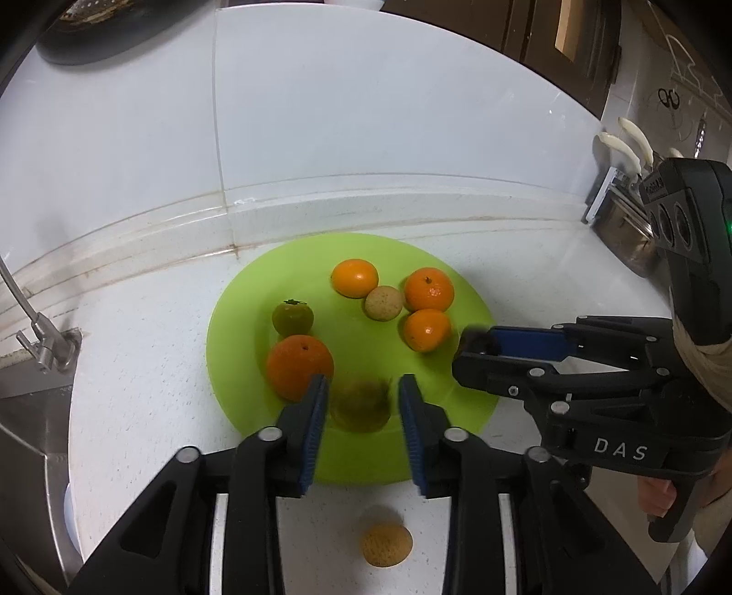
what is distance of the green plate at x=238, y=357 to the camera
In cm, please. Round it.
About 17 centimetres.

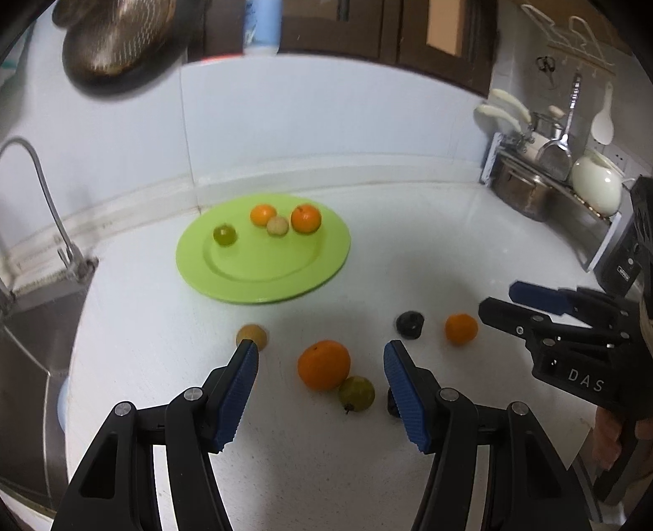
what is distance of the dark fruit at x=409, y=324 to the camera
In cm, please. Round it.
About 22 centimetres.

